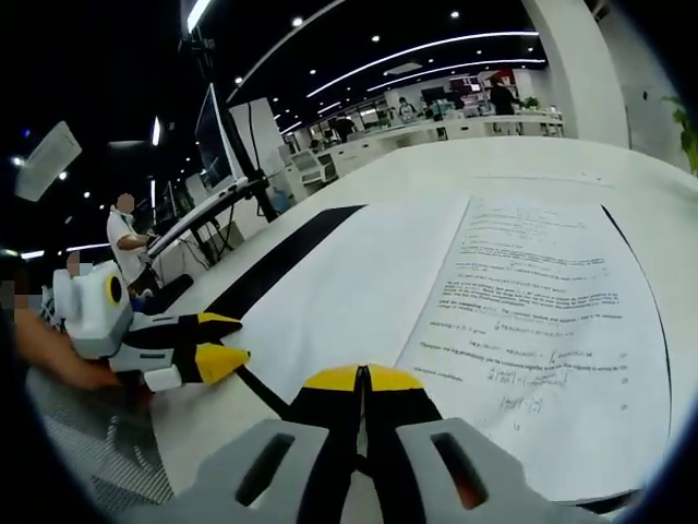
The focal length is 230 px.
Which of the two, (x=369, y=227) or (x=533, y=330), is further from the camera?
(x=369, y=227)

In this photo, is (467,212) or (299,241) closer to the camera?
(467,212)

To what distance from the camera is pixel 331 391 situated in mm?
79

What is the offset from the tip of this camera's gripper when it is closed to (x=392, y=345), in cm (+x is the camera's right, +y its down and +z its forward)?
(1.6, -1.5, 0.7)

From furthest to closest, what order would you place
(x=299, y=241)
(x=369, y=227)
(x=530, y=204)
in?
(x=299, y=241) → (x=369, y=227) → (x=530, y=204)

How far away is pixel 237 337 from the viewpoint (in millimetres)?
200

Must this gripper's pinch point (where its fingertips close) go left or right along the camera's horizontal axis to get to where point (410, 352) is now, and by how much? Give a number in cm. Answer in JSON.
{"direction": "right", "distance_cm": 2.6}

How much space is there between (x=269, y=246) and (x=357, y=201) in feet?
0.610

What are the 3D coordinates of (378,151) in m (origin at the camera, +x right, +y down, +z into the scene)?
(0.231, -1.297, 2.321)

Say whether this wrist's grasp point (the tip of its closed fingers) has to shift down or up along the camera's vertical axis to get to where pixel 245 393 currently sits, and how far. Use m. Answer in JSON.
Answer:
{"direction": "down", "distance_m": 0.035}

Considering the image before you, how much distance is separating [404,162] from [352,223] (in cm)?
42.6

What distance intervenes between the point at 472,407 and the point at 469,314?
0.196ft

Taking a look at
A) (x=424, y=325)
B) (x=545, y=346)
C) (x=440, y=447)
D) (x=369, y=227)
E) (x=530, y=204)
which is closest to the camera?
(x=440, y=447)

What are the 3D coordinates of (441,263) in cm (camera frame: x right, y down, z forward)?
(6.7, -0.4, 17.9)

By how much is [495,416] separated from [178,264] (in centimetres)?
188.3

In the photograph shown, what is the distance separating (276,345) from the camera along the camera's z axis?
0.562 feet

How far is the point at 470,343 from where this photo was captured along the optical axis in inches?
4.38

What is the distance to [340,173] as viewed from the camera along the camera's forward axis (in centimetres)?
273.3

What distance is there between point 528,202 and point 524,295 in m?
0.159

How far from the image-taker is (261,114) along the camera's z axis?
3.749 metres

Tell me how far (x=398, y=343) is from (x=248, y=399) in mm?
120

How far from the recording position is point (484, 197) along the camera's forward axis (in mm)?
252

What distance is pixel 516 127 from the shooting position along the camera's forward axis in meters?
2.906

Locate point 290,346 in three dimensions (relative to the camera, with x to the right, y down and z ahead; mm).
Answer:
(-52, 60, 165)

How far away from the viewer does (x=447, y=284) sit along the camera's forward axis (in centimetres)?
15.7

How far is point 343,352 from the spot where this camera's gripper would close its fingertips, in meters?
0.023

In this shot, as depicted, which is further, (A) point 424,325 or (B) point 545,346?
(A) point 424,325
